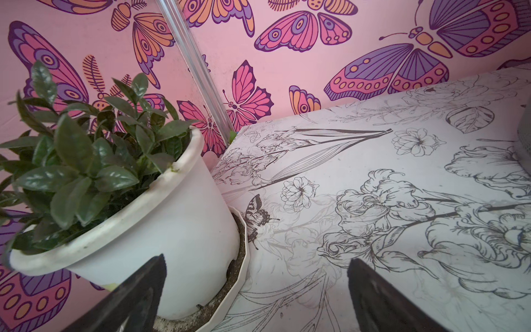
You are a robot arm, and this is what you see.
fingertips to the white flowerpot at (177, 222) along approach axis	5.1 centimeters.
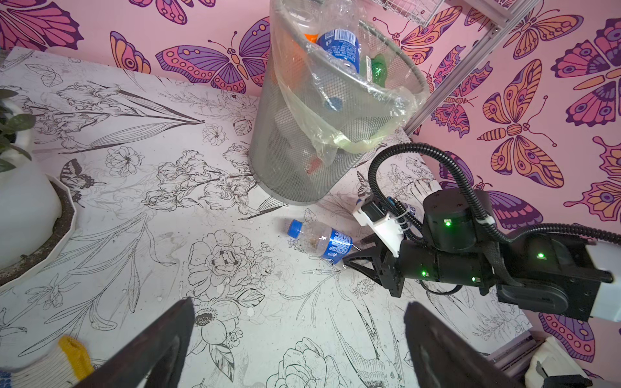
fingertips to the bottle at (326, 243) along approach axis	26.2 centimeters.
